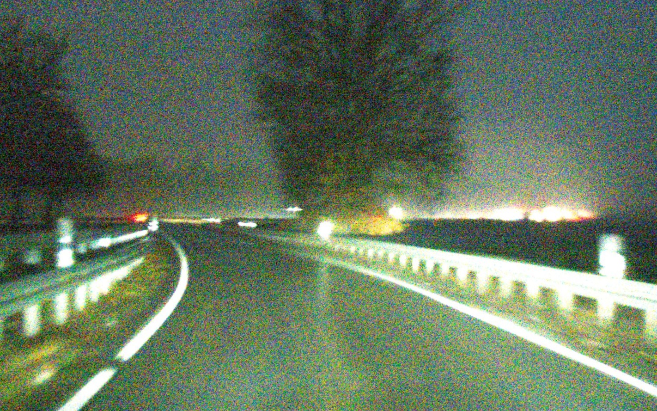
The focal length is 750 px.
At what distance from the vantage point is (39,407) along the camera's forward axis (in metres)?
6.57

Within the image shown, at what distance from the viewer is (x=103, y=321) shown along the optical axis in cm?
1105

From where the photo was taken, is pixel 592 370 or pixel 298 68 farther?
pixel 298 68

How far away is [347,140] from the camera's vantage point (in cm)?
3496

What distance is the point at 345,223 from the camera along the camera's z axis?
113ft

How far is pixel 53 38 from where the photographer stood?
112 feet

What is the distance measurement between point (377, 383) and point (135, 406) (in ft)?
6.94

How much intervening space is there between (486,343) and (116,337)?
4.72 metres

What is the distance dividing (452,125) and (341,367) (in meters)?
28.5

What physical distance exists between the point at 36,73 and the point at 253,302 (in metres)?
24.6

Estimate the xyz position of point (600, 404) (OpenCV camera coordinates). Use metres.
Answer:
(2.25, 1.57, 6.02)

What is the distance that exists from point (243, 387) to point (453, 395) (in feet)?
6.30

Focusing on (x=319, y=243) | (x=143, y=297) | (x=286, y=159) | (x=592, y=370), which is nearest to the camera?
(x=592, y=370)

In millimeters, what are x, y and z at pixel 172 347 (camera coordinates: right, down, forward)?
(-1849, 1607, 8980)

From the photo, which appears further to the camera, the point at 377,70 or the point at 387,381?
the point at 377,70

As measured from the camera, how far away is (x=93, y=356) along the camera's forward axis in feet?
28.1

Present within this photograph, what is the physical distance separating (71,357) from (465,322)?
526cm

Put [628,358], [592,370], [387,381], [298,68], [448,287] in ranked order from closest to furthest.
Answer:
1. [387,381]
2. [592,370]
3. [628,358]
4. [448,287]
5. [298,68]

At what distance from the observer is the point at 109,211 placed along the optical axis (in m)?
9.20

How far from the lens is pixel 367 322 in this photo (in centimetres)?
1069

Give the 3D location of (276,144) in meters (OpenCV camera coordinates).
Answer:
(-3.45, -3.84, 49.72)

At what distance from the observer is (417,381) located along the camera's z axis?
6.94 meters
